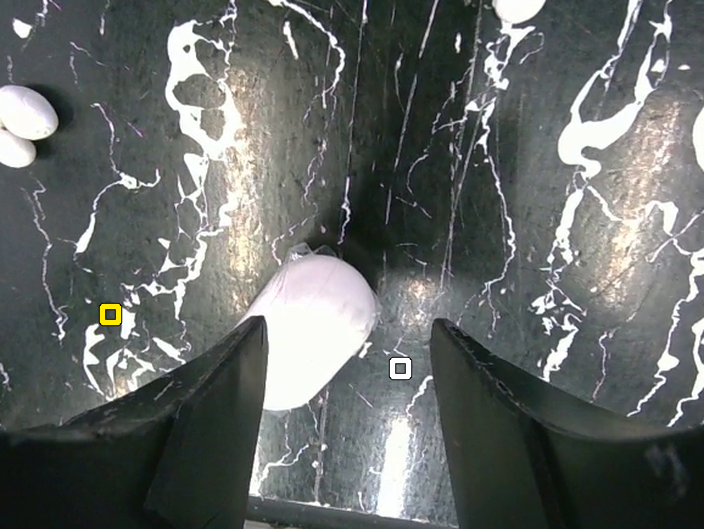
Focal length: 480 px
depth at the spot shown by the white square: 191mm
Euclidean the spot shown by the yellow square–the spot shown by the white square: 121mm
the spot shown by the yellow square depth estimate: 196mm
